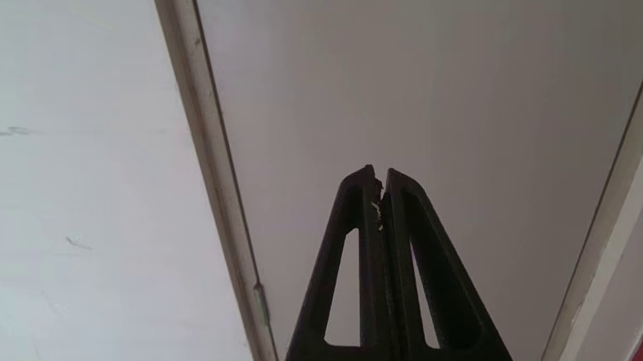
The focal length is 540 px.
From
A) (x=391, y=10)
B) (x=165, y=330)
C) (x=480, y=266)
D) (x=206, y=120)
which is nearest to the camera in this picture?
(x=391, y=10)

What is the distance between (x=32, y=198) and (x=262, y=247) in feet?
1.099

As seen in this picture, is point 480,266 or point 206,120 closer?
point 206,120

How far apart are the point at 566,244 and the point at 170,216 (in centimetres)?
57.9

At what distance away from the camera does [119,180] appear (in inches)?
28.76

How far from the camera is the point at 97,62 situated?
622 mm

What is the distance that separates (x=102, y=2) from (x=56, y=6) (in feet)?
0.174

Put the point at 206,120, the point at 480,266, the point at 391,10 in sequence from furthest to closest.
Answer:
the point at 480,266 → the point at 206,120 → the point at 391,10

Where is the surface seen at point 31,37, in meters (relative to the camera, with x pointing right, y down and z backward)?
(-0.323, -0.159, -0.610)

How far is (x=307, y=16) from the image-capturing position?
1.976 feet

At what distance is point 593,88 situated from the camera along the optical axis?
62.6 centimetres

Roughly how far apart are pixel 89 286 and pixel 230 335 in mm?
250

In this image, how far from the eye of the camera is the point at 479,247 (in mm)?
797

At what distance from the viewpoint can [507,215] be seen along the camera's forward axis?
0.754m

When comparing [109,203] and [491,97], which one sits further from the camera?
[109,203]

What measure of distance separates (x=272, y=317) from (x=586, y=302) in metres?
0.529

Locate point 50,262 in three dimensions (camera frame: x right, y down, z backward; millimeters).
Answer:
(-429, 131, -848)

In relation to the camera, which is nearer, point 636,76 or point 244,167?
point 636,76

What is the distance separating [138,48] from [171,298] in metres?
0.441

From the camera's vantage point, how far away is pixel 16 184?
0.749 meters

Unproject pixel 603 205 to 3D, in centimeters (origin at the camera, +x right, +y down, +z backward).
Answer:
(39.3, 3.5, -73.3)

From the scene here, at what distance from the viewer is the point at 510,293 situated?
0.855 metres

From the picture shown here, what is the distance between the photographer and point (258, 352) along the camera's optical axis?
1001 millimetres
